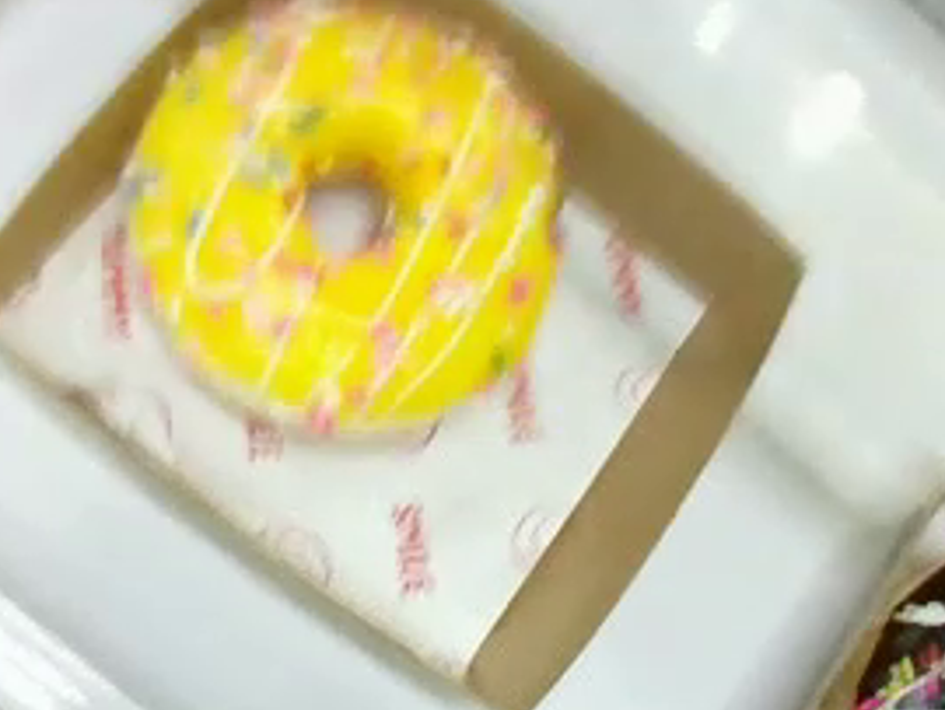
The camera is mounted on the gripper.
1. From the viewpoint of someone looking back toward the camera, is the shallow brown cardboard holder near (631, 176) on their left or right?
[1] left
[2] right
[1] left
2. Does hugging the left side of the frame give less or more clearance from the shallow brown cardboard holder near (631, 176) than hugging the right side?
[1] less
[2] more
[2] more
